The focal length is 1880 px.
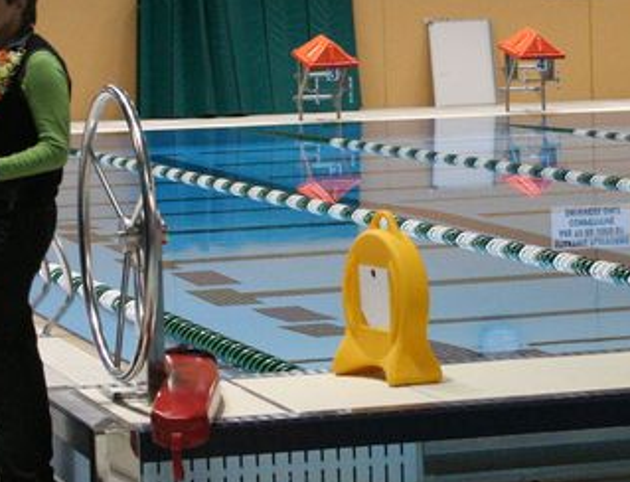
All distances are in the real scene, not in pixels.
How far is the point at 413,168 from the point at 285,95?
7141 millimetres

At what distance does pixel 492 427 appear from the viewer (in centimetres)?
467

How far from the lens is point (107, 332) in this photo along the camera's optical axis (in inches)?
301

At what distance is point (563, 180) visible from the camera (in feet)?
44.3

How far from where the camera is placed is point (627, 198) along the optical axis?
1248 centimetres

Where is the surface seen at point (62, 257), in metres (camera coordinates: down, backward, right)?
(0.06, -6.80, -0.92)

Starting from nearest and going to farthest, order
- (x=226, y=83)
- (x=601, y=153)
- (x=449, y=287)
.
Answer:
1. (x=449, y=287)
2. (x=601, y=153)
3. (x=226, y=83)

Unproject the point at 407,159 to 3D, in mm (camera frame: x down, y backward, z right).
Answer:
(-682, -15724, 771)

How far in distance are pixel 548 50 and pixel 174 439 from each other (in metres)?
17.3

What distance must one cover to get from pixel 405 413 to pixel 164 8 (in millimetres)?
17138

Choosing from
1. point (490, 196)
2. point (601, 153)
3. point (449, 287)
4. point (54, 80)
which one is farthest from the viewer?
point (601, 153)

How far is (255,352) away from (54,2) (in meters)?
14.9

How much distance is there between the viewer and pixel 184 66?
21311mm

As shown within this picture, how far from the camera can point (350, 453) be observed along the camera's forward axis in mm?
4578

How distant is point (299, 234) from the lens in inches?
434

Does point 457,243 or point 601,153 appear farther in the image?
point 601,153

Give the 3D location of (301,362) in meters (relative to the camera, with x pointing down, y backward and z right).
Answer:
(0.45, -7.02, -0.05)

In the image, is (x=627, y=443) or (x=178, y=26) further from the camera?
(x=178, y=26)

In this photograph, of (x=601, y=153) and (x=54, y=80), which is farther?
(x=601, y=153)

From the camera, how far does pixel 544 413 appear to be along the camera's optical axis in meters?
4.71

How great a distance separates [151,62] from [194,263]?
38.2 ft

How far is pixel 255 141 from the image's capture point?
1806 cm

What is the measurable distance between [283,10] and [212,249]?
11.8 meters
